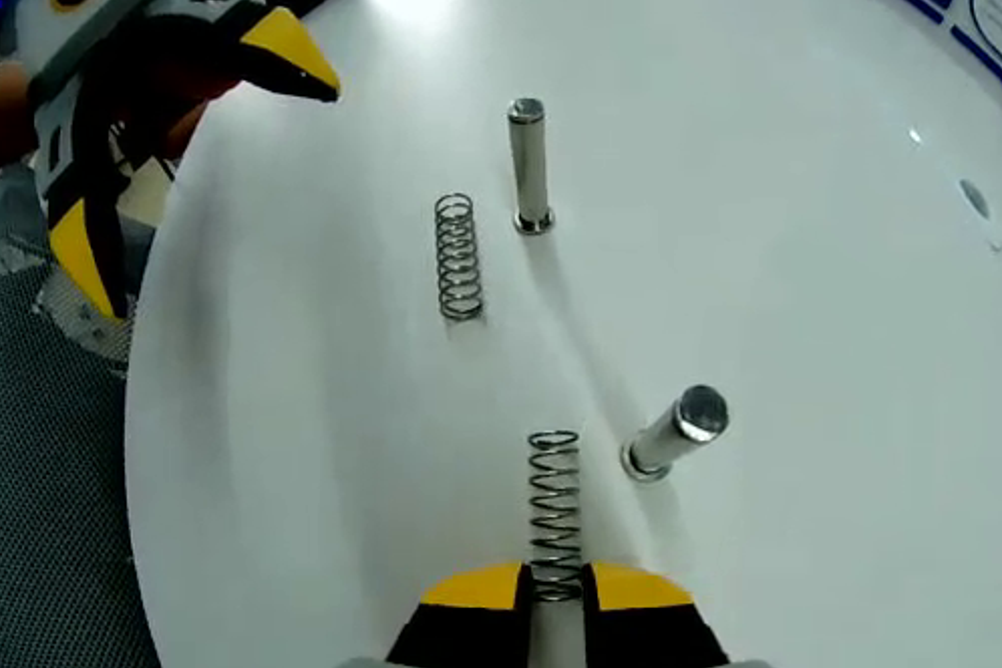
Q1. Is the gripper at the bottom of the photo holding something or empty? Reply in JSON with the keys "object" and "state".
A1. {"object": "bottom gripper", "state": "holding something"}

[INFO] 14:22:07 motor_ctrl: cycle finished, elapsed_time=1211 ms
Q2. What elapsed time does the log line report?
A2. The log line reports an elapsed time of 1211 ms.

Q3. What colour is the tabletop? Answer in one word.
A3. White

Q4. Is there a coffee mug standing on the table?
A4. No, there is no coffee mug on the table.

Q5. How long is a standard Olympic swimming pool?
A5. A standard Olympic swimming pool is 50 metres long.

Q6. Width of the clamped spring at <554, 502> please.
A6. Side to side, the width of the clamped spring at <554, 502> is about 16 millimetres.

